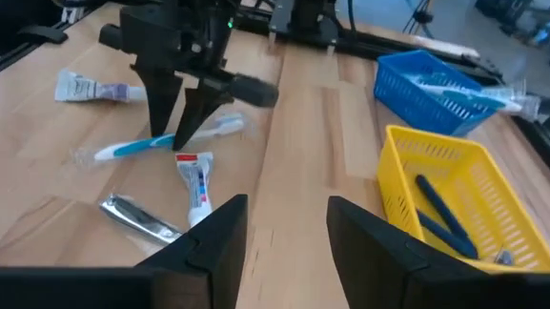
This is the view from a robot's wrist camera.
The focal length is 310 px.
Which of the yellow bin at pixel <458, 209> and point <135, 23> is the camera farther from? Between the yellow bin at pixel <458, 209> and point <135, 23>, the greater distance from the camera belongs to the yellow bin at pixel <458, 209>.
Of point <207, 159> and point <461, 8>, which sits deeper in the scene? Seen from the camera, of point <207, 159> and point <461, 8> the further one is point <461, 8>.
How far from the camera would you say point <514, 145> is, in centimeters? From the look of it, point <514, 145> is 46.2 cm from the camera.
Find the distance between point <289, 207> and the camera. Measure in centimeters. Point <289, 207> sits 29.9 cm from the camera.
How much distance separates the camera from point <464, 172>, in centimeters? The range from the camera to point <464, 172> is 34.9 cm.
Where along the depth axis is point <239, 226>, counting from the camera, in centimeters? The estimated depth of point <239, 226> from the camera is 8.4 cm.
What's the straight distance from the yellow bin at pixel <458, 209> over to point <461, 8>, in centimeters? The Euclidean distance from the yellow bin at pixel <458, 209> to point <461, 8> measures 482.3 cm.
